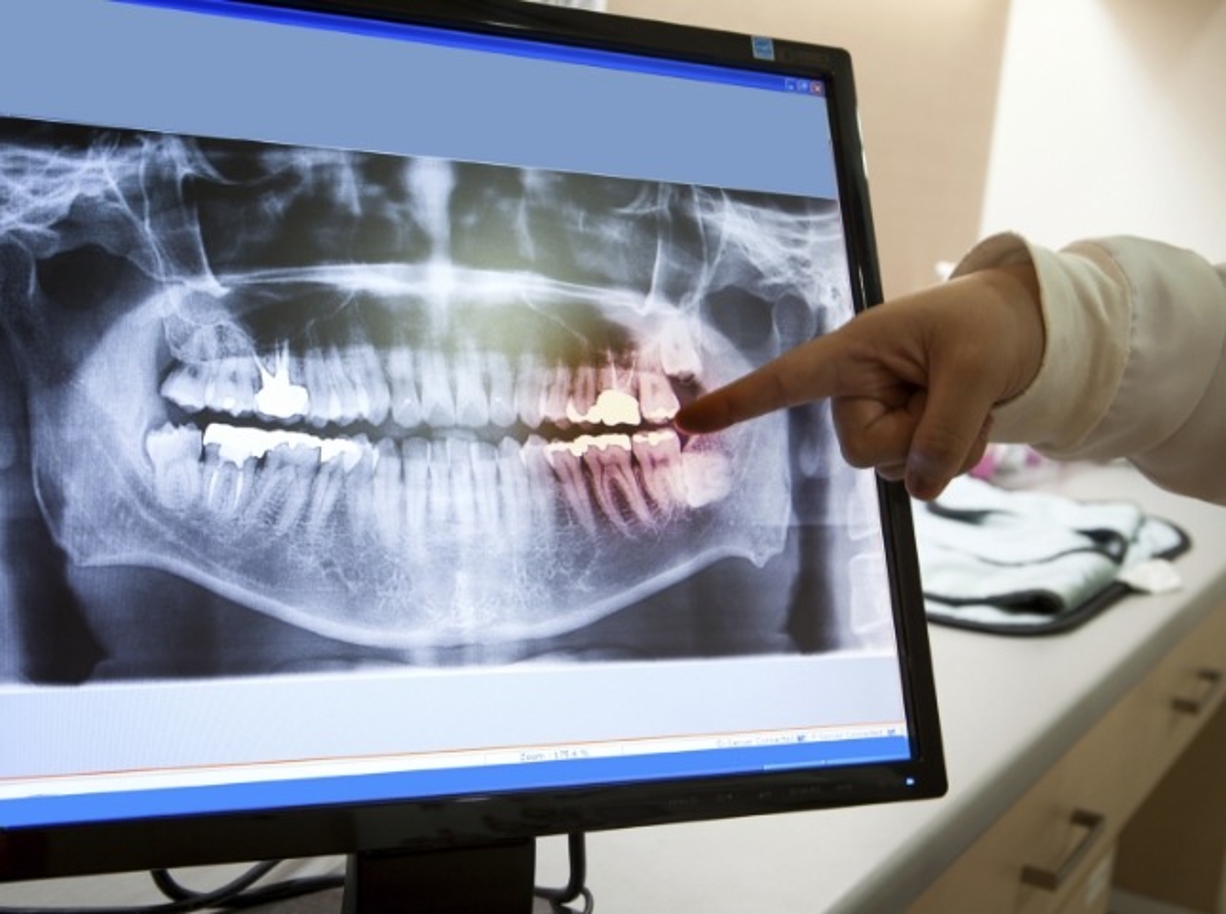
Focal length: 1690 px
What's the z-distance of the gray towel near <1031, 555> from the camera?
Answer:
145.6cm
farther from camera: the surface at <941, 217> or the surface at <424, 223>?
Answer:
the surface at <941, 217>
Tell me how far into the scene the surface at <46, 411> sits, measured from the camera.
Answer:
68.7cm
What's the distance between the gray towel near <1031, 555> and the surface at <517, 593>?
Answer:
81.3cm
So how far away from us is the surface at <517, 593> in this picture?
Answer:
75.0cm
